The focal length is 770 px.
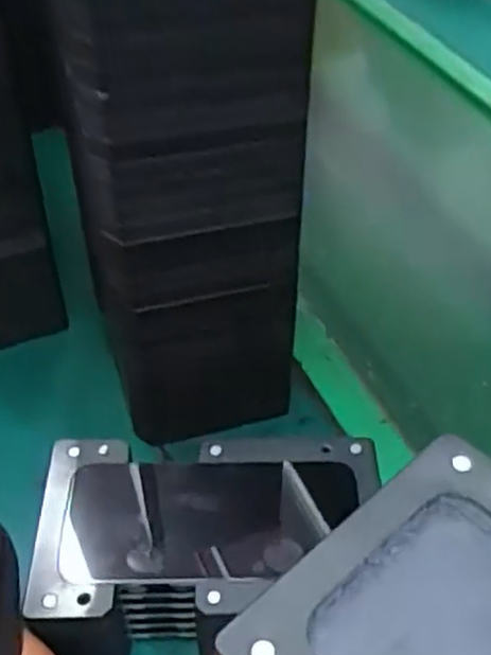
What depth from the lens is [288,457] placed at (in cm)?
44.8

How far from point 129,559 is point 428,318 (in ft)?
1.36

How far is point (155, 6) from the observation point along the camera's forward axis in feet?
1.10

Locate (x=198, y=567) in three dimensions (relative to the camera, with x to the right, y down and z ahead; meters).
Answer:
(-0.024, 0.126, 0.394)

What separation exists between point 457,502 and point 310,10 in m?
0.23

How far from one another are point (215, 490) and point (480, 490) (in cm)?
20.8

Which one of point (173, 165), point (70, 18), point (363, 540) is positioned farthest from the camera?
point (173, 165)

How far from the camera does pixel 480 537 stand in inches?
9.30

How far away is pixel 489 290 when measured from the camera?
0.70 meters

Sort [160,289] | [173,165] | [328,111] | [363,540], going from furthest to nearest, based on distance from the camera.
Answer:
1. [328,111]
2. [160,289]
3. [173,165]
4. [363,540]

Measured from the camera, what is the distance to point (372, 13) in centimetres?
105.6

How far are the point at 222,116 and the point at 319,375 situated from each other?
0.865 feet

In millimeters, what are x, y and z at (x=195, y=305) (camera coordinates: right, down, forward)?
(-30, -12, 466)

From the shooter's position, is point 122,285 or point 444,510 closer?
point 444,510

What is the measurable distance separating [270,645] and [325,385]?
395mm

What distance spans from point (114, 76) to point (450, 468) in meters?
0.23

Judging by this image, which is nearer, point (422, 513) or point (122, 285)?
point (422, 513)

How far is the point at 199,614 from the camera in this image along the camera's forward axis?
0.38 m

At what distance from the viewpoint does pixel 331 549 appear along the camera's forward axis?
0.23 metres

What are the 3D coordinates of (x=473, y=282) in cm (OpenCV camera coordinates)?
(21.3, -4.1, 71.4)

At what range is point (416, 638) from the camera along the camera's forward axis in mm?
214

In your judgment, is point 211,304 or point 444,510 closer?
point 444,510

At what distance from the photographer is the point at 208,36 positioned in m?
0.35
